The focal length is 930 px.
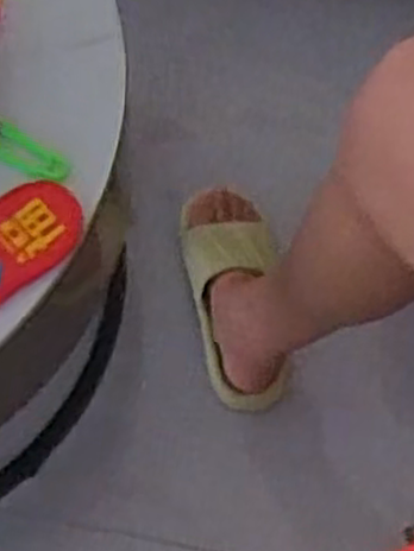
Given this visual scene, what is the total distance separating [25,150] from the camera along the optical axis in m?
0.637

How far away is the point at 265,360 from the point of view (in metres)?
0.843

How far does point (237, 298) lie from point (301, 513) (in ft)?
0.877

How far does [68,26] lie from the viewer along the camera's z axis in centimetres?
67.8

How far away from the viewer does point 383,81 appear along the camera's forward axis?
1.843 ft

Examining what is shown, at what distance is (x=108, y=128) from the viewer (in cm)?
63.0

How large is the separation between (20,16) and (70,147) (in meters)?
0.118

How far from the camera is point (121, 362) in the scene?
100.5 centimetres

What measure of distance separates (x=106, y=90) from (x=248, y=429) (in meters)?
0.503

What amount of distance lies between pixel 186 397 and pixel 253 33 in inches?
18.38

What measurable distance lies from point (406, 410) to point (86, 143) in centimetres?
61.5

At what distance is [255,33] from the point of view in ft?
3.852

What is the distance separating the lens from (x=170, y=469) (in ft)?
3.088

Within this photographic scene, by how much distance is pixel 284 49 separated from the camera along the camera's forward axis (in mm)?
1194

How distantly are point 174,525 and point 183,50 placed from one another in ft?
1.971

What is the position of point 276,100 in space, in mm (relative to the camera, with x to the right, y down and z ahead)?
(92, -233, 1253)

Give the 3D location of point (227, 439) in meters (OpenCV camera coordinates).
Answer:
(0.022, 0.179, 1.010)

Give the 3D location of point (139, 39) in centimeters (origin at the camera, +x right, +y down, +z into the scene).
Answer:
(-8.3, -29.0, 116.0)
